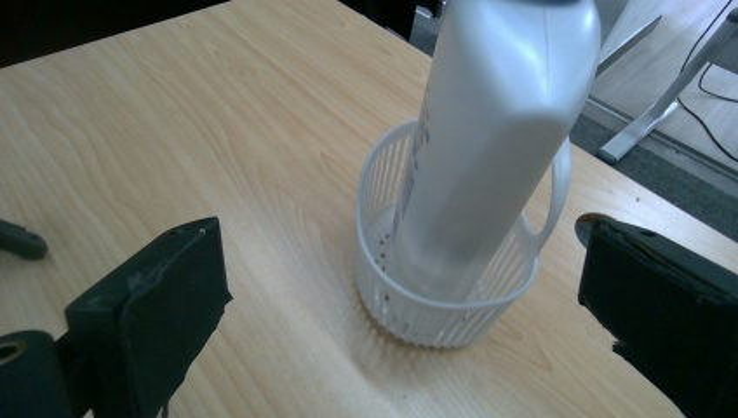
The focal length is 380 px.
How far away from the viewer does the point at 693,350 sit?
2.53 inches

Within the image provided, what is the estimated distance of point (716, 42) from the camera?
108.7 centimetres

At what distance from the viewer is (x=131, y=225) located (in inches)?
11.89

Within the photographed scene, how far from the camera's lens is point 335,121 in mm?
388

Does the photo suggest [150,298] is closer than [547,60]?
Yes

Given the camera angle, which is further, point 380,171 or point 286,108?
point 286,108

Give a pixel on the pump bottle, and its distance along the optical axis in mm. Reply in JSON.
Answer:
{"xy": [496, 131], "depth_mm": 120}

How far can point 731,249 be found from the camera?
31.7cm

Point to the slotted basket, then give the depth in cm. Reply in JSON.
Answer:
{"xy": [436, 317], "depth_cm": 19.8}

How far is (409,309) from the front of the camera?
0.652 feet

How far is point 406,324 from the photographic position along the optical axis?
8.89 inches

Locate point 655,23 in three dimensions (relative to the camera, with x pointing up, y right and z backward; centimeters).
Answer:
(83.2, 128.4, -167.3)

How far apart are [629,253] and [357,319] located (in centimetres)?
21.0

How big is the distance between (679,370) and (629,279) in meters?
0.017

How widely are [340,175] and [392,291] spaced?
175 mm

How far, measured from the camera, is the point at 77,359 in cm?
5.6

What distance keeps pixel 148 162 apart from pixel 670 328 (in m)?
0.379

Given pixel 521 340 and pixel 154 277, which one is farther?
pixel 521 340

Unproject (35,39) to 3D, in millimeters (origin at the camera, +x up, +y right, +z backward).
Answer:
(402, -781, -885)
